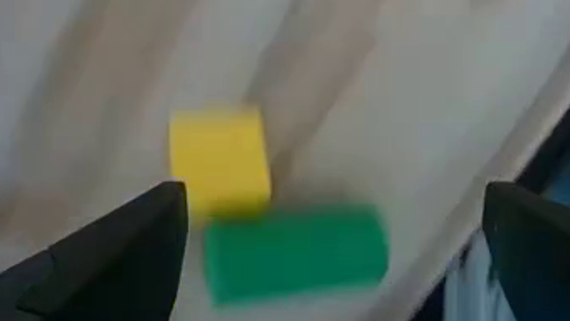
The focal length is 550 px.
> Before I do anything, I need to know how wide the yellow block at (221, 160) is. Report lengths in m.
0.03 m
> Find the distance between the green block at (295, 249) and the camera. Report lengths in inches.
7 in
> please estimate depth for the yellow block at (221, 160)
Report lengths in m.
0.18 m
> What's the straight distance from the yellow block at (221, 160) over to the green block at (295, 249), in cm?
4 cm
